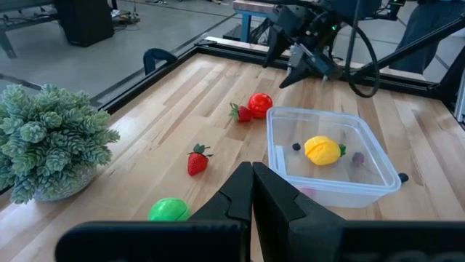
(1) Can you work out the 3D position of the bushy grey-green plant relative to the camera? Please use x right, y down, z forward and give the numbers in cm.
Solution: -19.7, 0.2, 25.6
(2) What is the position of the tiny dark berry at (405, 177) in cm, measured from the camera along the axes x right, y down, z forward?
Solution: 28.3, 7.2, 38.4
